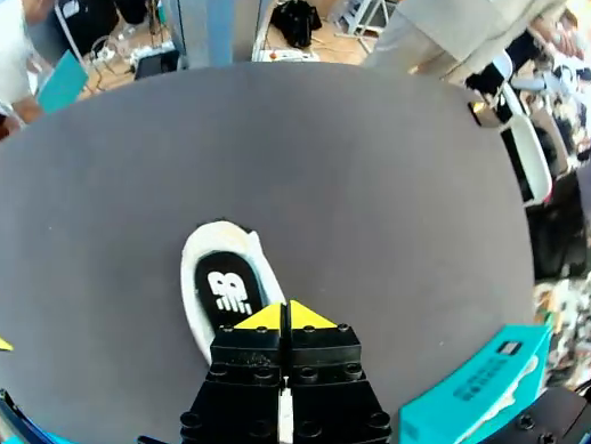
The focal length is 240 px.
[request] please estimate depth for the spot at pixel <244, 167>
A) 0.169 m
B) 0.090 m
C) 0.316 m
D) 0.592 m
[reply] C)
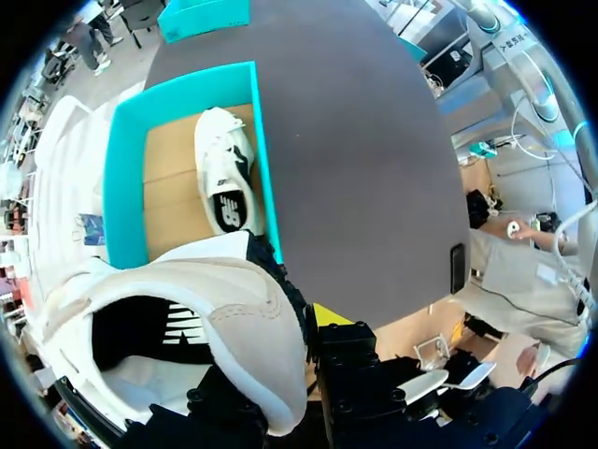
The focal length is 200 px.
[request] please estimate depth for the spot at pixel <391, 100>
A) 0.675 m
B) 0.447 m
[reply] B)
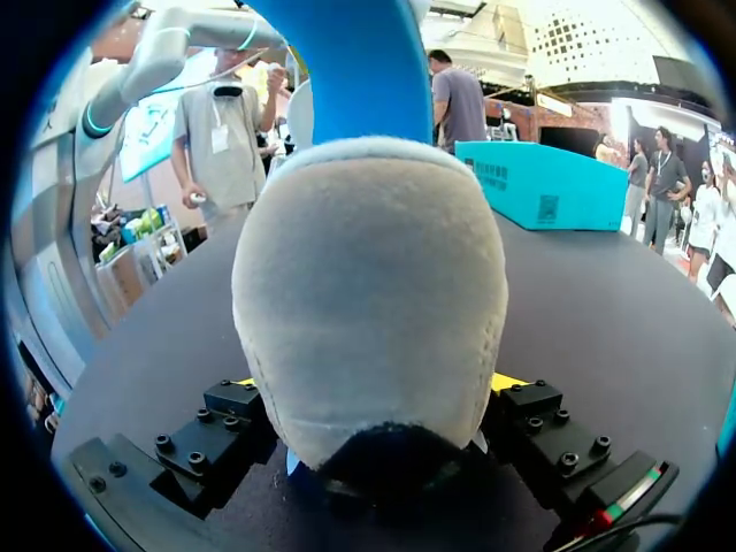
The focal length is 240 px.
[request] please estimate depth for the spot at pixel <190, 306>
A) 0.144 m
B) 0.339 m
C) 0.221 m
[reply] C)
